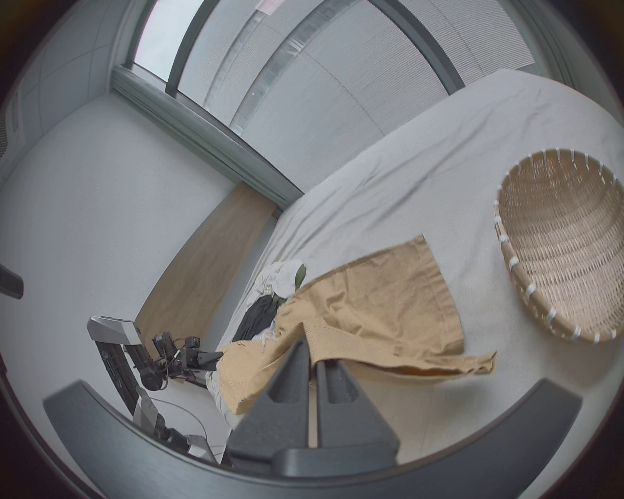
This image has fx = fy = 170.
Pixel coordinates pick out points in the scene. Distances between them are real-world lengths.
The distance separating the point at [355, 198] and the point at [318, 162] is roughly 75.7 centimetres.
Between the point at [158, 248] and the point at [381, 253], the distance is 121.5 centimetres.
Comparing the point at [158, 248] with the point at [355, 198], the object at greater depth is the point at [158, 248].
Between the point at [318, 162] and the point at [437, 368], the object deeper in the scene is the point at [318, 162].
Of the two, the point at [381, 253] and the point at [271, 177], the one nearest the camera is the point at [381, 253].
